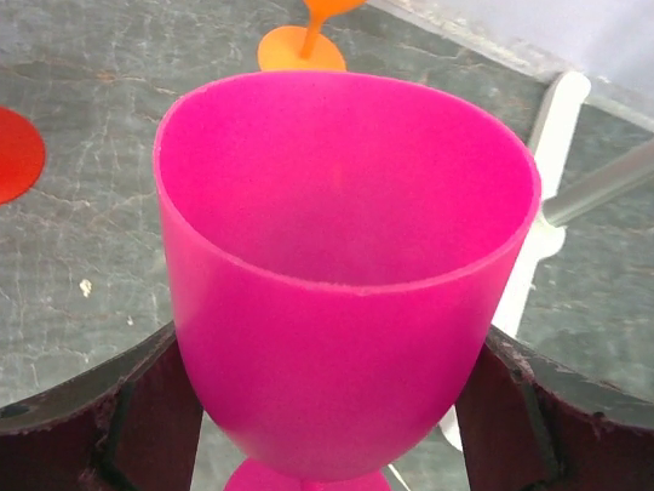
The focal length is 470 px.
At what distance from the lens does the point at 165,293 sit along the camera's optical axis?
0.304 m

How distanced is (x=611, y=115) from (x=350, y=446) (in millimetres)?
517

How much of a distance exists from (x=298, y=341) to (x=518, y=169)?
62 mm

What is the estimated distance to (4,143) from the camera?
1.008 feet

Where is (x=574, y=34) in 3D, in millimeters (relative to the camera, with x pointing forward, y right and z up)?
(427, 227, 193)

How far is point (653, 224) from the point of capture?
0.449m

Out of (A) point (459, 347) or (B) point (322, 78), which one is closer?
(A) point (459, 347)

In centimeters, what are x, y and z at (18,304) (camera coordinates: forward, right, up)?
(28.0, -18.2, -3.5)

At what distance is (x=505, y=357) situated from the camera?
0.103 metres

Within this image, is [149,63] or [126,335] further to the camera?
[149,63]

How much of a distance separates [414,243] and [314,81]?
0.177ft

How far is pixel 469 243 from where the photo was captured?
0.400 ft

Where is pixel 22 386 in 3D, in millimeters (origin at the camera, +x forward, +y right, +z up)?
(266, -172, -79)

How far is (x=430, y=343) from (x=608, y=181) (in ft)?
0.924

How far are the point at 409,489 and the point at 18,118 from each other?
365mm

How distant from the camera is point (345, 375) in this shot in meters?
0.081

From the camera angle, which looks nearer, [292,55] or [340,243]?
[340,243]

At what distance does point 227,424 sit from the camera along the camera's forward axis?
0.067 m

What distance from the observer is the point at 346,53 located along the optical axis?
0.415 metres

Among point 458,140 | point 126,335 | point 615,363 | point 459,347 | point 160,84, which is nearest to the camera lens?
point 459,347

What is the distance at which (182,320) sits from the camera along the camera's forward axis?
9.7 centimetres

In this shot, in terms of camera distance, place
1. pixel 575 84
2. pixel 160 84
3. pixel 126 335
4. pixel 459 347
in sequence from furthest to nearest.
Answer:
pixel 575 84 → pixel 160 84 → pixel 126 335 → pixel 459 347

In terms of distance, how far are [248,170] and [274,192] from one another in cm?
1.2
